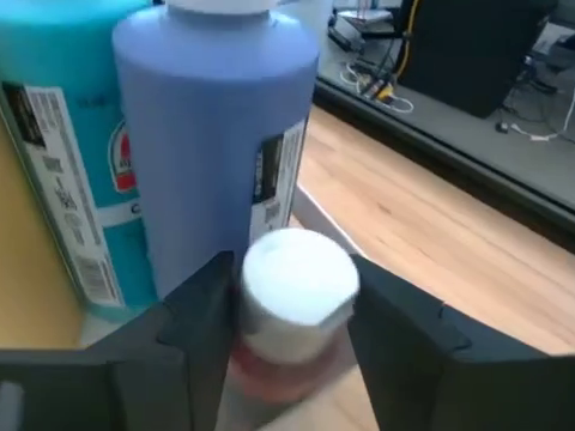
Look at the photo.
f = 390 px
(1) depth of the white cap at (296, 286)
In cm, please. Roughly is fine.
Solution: around 9 cm
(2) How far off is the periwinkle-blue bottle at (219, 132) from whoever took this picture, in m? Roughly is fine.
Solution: around 0.08 m
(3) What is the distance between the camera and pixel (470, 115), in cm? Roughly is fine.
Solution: around 217 cm
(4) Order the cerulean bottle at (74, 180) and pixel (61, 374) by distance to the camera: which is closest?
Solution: pixel (61, 374)
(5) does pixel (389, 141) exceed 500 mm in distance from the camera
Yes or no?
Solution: no
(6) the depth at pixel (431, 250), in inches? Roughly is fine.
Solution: around 10 in
